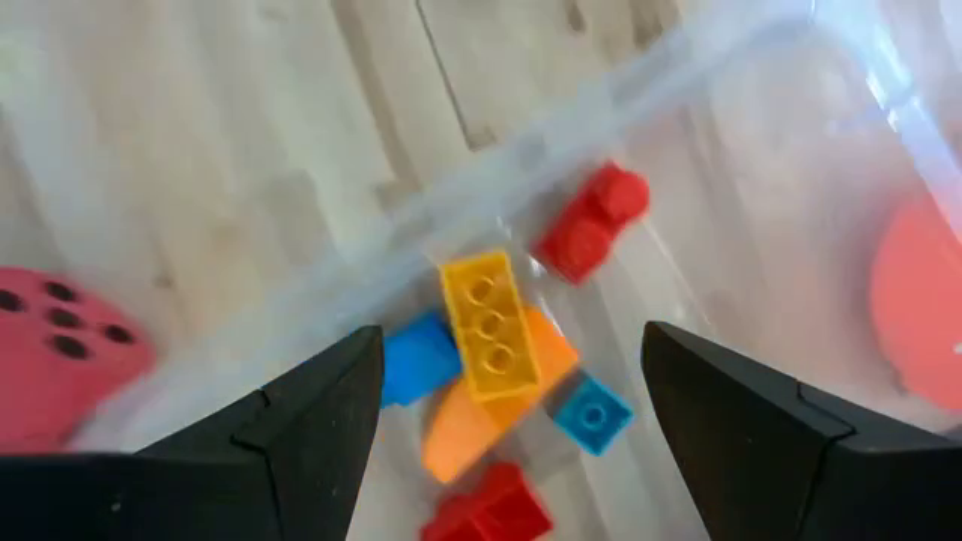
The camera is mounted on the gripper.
- Looking at this frame, how far are the fingertips from the small yellow hollow plastic brick?
1. 8.3 inches
2. 14.6 inches
3. 4.7 inches
- 3
- Quick check: fingertips to the pink-red die at pixel (75, 347), along the approach axis, how far?
1. 0.6 inches
2. 3.5 inches
3. 1.9 inches
4. 1.1 inches
- 2
- For alignment with the pink-red die at pixel (75, 347), is a rightward move of the end effector required?
1. Yes
2. No
- 2
